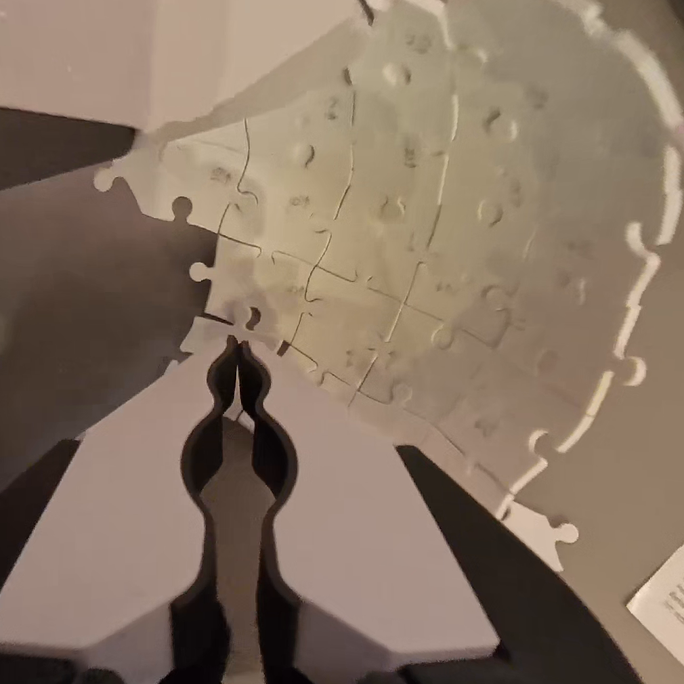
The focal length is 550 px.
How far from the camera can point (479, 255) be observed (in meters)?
0.137

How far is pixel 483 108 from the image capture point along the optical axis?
4.76 inches

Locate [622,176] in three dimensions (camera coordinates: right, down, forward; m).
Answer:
(0.046, -0.027, 0.108)

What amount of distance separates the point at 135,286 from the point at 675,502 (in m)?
0.178

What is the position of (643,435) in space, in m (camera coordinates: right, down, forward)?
(0.088, 0.030, 0.186)

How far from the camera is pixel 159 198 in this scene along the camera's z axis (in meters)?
0.151

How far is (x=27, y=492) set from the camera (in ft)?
0.245

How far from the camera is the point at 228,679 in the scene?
15.1cm

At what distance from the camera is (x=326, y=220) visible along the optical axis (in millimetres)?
153

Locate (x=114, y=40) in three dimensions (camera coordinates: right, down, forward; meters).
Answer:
(-0.027, -0.035, 0.063)

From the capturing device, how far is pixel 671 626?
0.179 m

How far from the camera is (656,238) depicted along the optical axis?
10.7 centimetres

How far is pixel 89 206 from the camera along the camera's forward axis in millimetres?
162
